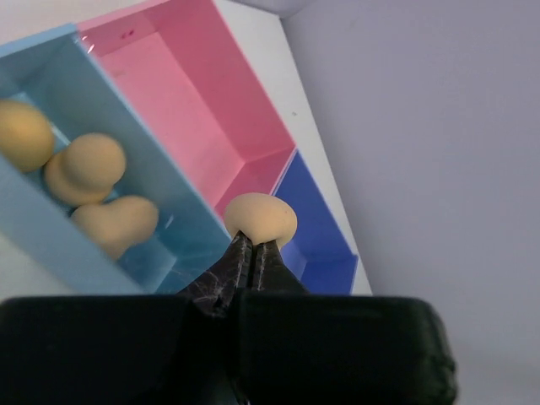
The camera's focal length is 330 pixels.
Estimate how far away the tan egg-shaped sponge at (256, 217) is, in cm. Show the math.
Physical span ~ 3.3 cm
Edge pixels: (226, 207), (295, 231)
Span in pixels = sqrt((295 - 226)**2 + (231 - 207)**2) = 73 px
Distance from the camera = focal length * physical span / span in pixels = 330 * 3.3 / 73 = 14.9 cm
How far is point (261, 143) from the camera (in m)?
0.355
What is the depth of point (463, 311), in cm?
61.4
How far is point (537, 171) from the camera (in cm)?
49.2
